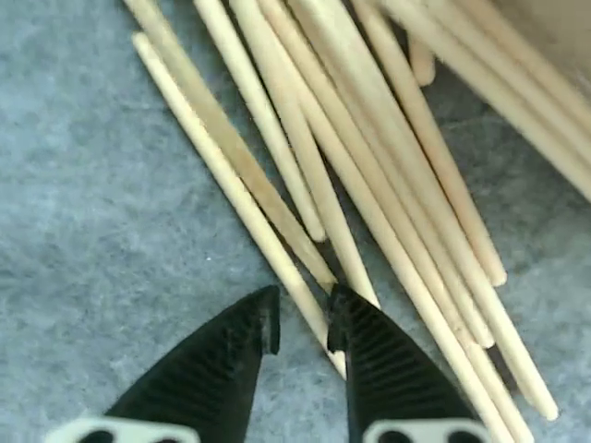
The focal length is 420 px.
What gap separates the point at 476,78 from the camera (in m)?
0.105

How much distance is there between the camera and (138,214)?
119 mm

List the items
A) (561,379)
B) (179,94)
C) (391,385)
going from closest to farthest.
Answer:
(391,385), (179,94), (561,379)

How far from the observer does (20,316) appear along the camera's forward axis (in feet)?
0.413

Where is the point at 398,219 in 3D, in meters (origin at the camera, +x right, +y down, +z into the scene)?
(0.026, -0.001, 0.116)

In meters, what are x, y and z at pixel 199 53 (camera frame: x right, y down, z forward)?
(-0.028, -0.044, 0.110)

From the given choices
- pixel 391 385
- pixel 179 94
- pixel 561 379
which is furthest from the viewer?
pixel 561 379

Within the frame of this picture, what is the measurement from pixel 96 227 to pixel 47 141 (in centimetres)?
2.6

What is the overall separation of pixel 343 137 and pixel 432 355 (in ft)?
0.240

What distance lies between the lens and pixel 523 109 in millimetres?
108

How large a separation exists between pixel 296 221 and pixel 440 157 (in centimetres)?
4.3

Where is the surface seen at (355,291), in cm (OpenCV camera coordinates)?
(1.5, 2.0, 12.2)

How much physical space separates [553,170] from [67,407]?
16.4 cm

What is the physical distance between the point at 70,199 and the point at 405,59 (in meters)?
0.099

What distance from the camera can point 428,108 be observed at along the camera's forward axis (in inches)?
4.34

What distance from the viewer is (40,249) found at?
0.121 meters

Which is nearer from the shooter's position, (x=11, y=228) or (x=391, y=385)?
(x=391, y=385)

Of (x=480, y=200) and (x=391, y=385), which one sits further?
(x=480, y=200)

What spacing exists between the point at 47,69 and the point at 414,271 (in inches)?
4.49

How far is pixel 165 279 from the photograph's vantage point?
4.88 inches

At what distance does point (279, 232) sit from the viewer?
0.398ft

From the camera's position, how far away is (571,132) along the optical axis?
0.109 metres

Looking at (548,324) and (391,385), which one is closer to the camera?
(391,385)
